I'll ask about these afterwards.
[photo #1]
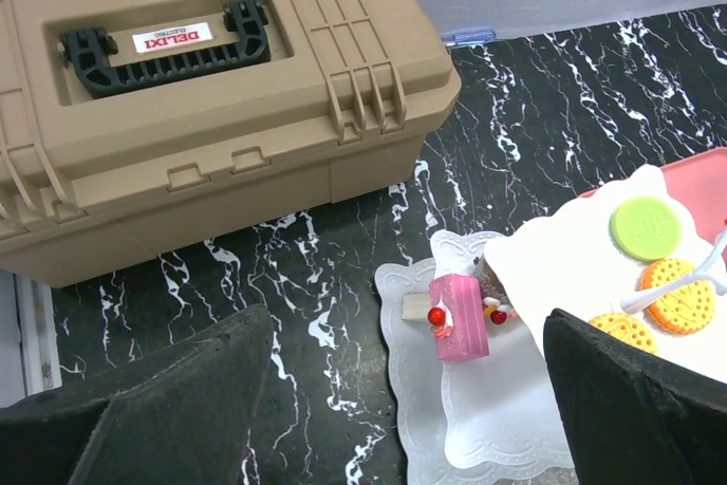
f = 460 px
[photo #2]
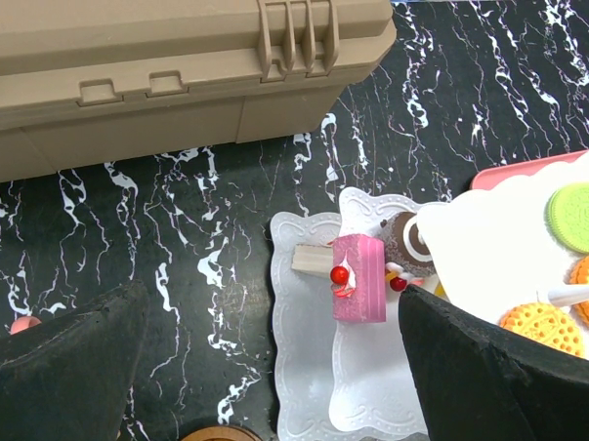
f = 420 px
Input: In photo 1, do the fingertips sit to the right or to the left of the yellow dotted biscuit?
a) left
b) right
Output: a
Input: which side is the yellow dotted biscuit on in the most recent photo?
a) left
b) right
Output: b
